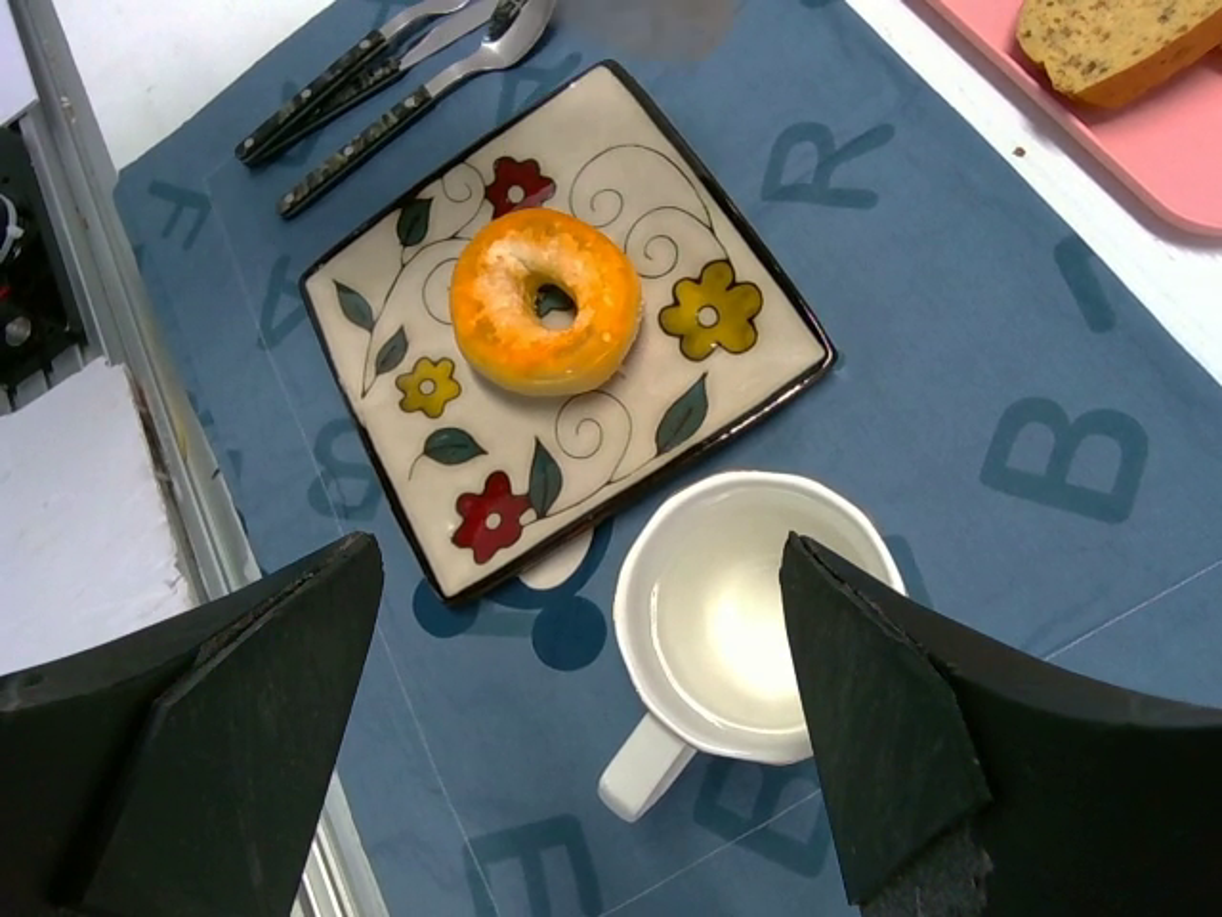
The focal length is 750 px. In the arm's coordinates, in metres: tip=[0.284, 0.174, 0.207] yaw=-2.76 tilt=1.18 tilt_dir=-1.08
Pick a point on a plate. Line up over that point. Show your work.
Plate: at (493, 476)
Going straight down, the gripper lands at: (661, 601)
Error right in the picture: about -0.098 m
Error up in the picture: about 0.070 m
Picture right, in the arm's axes = (cos(yaw), sin(yaw)) = (cos(-2.76), sin(-2.76)) = (-0.928, -0.372)
Picture up, in the arm's axes = (-sin(yaw), cos(yaw)) = (0.372, -0.928)
Move = error right * picture right + error up * picture up = -0.098 * (-0.928, -0.372) + 0.070 * (0.372, -0.928) = (0.117, -0.029) m
Goal = tip + move = (0.284, 0.174) + (0.117, -0.029) = (0.401, 0.145) m
Distance to move = sqrt(0.117^2 + (-0.029)^2) = 0.121 m
Already lined up (within 0.02 m)? 0.121 >= 0.02, so no
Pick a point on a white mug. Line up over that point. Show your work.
White mug: at (701, 639)
Going straight down, the gripper lands at: (661, 601)
Error right in the picture: about 0.011 m
Error up in the picture: about -0.011 m
Picture right, in the arm's axes = (cos(yaw), sin(yaw)) = (cos(-2.76), sin(-2.76)) = (-0.928, -0.372)
Picture up, in the arm's axes = (-sin(yaw), cos(yaw)) = (0.372, -0.928)
Move = error right * picture right + error up * picture up = 0.011 * (-0.928, -0.372) + (-0.011) * (0.372, -0.928) = (-0.014, 0.006) m
Goal = tip + move = (0.284, 0.174) + (-0.014, 0.006) = (0.270, 0.180) m
Distance to move = sqrt((-0.014)^2 + 0.006^2) = 0.015 m
Already lined up (within 0.02 m)? 0.015 < 0.02, so yes
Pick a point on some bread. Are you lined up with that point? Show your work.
Bread: at (1104, 52)
Going straight down, the gripper lands at: (661, 601)
Error right in the picture: about 0.179 m
Error up in the picture: about 0.228 m
Picture right, in the arm's axes = (cos(yaw), sin(yaw)) = (cos(-2.76), sin(-2.76)) = (-0.928, -0.372)
Picture up, in the arm's axes = (-sin(yaw), cos(yaw)) = (0.372, -0.928)
Move = error right * picture right + error up * picture up = 0.179 * (-0.928, -0.372) + 0.228 * (0.372, -0.928) = (-0.081, -0.278) m
Goal = tip + move = (0.284, 0.174) + (-0.081, -0.278) = (0.203, -0.104) m
Distance to move = sqrt((-0.081)^2 + (-0.278)^2) = 0.290 m
Lined up (within 0.02 m)? 0.290 >= 0.02, so no
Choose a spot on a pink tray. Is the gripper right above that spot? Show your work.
Pink tray: at (1159, 144)
Going straight down, the gripper lands at: (661, 601)
Error right in the picture: about 0.206 m
Error up in the picture: about 0.202 m
Picture right, in the arm's axes = (cos(yaw), sin(yaw)) = (cos(-2.76), sin(-2.76)) = (-0.928, -0.372)
Picture up, in the arm's axes = (-sin(yaw), cos(yaw)) = (0.372, -0.928)
Move = error right * picture right + error up * picture up = 0.206 * (-0.928, -0.372) + 0.202 * (0.372, -0.928) = (-0.116, -0.264) m
Goal = tip + move = (0.284, 0.174) + (-0.116, -0.264) = (0.168, -0.090) m
Distance to move = sqrt((-0.116)^2 + (-0.264)^2) = 0.288 m
Lined up (within 0.02 m)? 0.288 >= 0.02, so no
